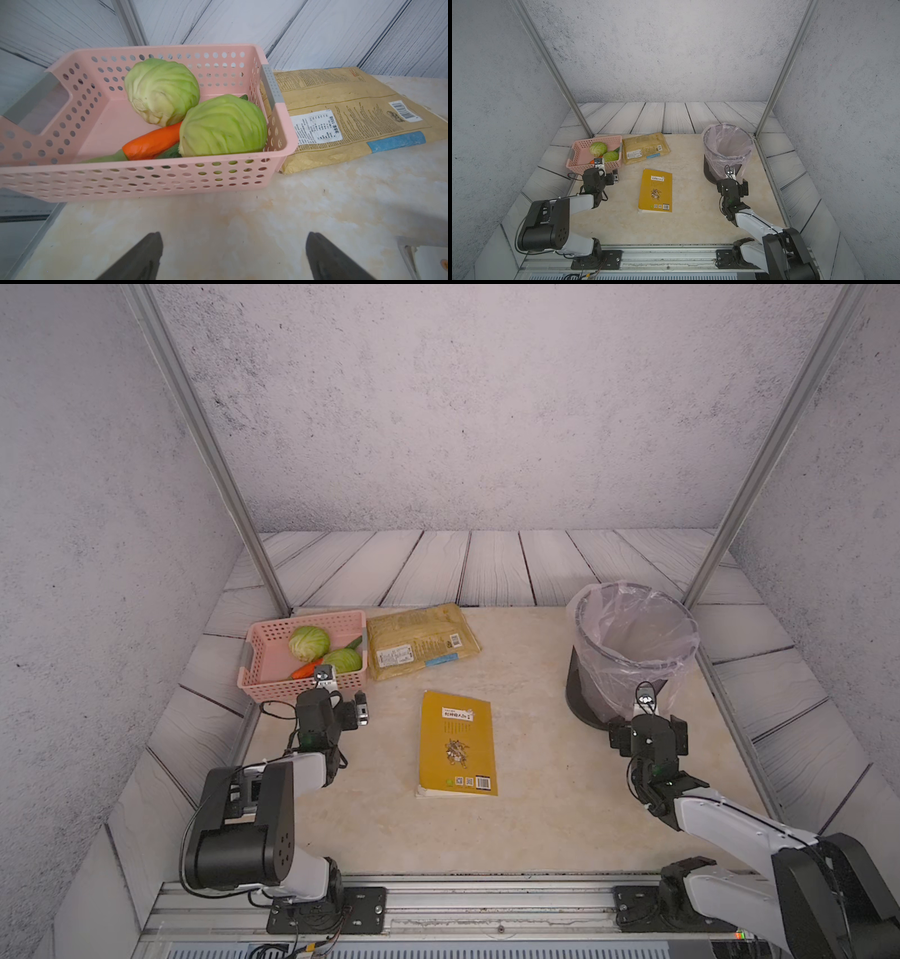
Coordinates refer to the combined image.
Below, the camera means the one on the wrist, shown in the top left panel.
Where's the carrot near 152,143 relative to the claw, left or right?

left

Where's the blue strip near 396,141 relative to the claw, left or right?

right

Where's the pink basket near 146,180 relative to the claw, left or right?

left

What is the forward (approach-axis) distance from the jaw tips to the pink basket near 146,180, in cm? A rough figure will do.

5 cm

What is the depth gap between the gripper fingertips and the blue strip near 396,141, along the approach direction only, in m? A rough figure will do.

0.13 m

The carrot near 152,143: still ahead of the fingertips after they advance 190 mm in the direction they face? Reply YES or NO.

NO

